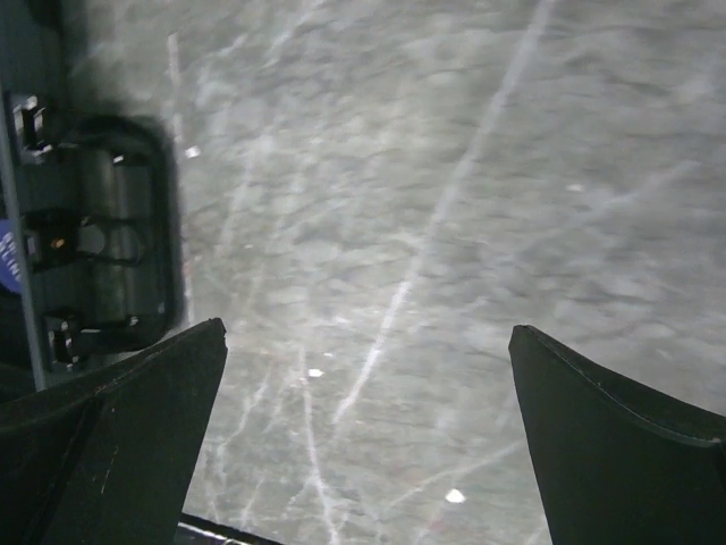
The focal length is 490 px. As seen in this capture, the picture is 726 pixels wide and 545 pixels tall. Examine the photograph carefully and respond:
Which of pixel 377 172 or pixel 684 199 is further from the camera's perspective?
pixel 377 172

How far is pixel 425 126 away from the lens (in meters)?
0.231

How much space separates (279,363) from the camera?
29.6 cm

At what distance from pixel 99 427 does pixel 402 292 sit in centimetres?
18.4

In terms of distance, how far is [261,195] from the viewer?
27.1 centimetres

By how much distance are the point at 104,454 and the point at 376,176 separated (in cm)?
18.4

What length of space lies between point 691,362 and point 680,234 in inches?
2.37

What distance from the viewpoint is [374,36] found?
0.229 meters

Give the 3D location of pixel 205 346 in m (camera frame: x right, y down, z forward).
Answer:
(-0.042, 0.020, 0.135)

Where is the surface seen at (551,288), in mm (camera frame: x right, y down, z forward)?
(90, 8, 230)

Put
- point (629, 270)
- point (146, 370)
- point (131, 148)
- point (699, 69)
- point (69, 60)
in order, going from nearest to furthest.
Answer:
point (146, 370) → point (699, 69) → point (629, 270) → point (131, 148) → point (69, 60)

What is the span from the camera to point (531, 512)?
0.265m

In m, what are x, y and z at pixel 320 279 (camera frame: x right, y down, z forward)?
(-0.023, 0.004, 0.272)

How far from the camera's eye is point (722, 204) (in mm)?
198

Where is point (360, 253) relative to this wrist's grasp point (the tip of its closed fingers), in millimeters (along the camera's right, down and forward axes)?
(-2, -28, 110)

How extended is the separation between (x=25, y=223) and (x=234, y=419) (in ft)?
0.536

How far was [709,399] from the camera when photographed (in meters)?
0.219

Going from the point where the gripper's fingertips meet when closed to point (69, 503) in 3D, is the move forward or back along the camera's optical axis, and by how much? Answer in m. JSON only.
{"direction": "back", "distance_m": 0.071}

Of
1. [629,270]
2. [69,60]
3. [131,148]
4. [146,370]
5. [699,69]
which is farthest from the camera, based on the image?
[69,60]

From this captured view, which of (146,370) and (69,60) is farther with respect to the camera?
(69,60)

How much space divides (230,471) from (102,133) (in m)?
0.224

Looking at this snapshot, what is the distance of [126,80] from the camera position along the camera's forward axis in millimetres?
281

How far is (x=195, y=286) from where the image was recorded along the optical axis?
0.993 ft

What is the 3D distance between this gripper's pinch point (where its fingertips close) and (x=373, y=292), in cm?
11.4

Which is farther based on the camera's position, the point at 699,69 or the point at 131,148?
the point at 131,148

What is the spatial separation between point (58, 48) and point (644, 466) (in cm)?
33.2

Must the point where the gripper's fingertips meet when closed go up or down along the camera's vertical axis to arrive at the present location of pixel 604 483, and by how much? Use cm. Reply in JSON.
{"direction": "down", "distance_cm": 1.9}
